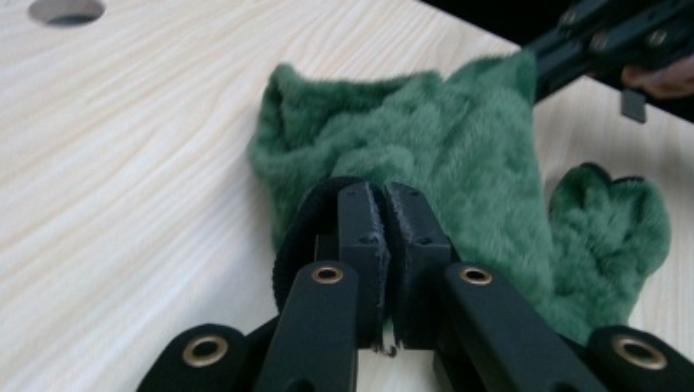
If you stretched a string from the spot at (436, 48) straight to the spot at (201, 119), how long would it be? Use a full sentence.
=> In the real scene, the spot at (436, 48) and the spot at (201, 119) are separated by 22.3 centimetres, point to point.
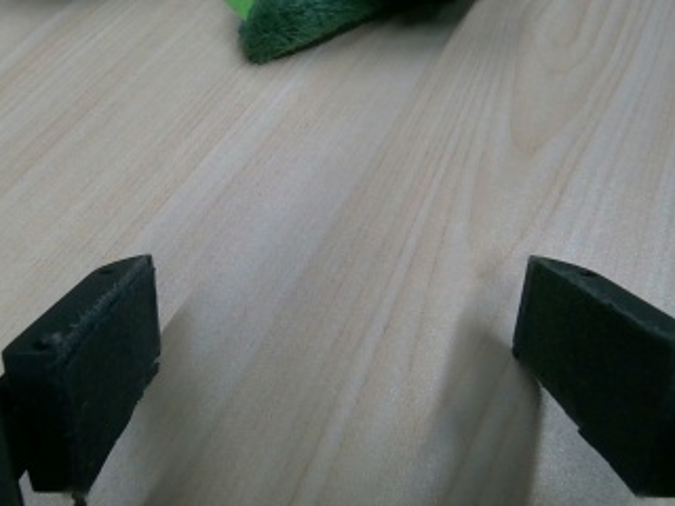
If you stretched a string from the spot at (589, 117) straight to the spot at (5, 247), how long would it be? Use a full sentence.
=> In the real scene, the spot at (589, 117) and the spot at (5, 247) are separated by 16.8 centimetres, point to point.
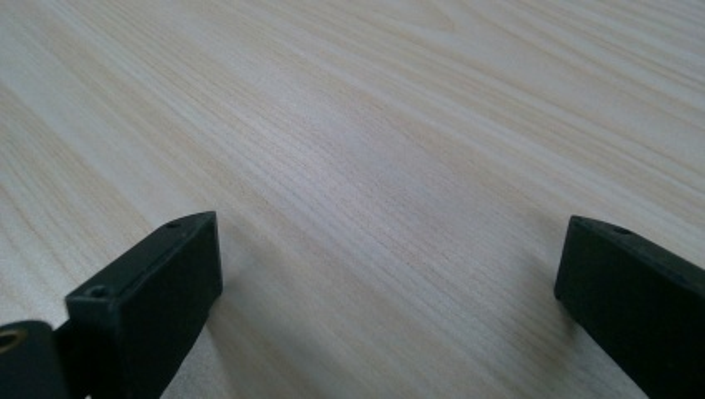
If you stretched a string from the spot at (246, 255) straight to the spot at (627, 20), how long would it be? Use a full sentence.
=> In the real scene, the spot at (246, 255) and the spot at (627, 20) are separated by 17.7 centimetres, point to point.
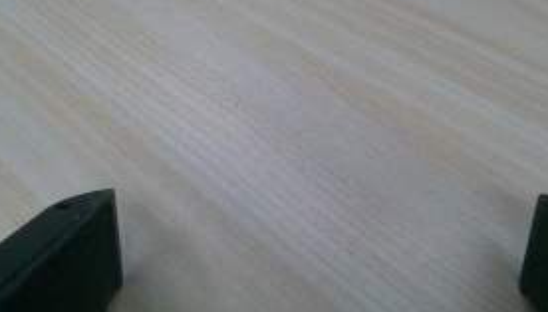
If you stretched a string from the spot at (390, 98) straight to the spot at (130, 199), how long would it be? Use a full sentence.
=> In the real scene, the spot at (390, 98) and the spot at (130, 199) are separated by 7.6 centimetres, point to point.
